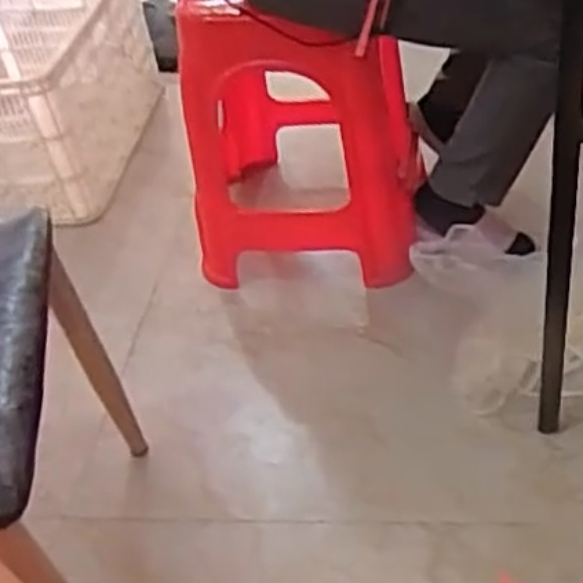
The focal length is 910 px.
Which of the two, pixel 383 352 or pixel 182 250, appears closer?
pixel 383 352

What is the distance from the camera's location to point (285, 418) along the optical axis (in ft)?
4.71

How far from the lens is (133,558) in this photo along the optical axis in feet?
4.18

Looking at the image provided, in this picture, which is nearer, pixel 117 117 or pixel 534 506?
pixel 534 506

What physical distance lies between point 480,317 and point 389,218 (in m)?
0.28

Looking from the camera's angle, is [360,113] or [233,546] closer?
[233,546]

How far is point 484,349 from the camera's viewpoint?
142.4 centimetres

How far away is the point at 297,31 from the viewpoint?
1430 mm

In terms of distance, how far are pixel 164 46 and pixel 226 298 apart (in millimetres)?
971

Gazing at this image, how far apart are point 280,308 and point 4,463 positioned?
85.6 centimetres

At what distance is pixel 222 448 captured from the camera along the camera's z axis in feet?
4.57

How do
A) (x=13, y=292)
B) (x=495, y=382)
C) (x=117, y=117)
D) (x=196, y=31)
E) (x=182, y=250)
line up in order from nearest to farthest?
(x=13, y=292), (x=495, y=382), (x=196, y=31), (x=182, y=250), (x=117, y=117)

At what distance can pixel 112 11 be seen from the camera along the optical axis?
2180 millimetres

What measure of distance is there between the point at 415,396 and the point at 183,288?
54.0 cm

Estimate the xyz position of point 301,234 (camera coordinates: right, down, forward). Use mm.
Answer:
(19, -99, 1632)

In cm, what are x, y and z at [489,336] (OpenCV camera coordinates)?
(31.6, 7.2, 142.2)

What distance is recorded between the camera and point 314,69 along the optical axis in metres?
1.47

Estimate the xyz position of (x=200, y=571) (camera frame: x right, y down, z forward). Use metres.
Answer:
(-0.125, 0.385, 1.244)

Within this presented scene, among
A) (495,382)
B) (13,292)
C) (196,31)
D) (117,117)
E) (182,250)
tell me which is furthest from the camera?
(117,117)

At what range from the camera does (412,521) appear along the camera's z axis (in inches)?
49.13

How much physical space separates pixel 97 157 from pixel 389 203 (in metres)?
0.76

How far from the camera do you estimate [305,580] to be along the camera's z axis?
3.941ft
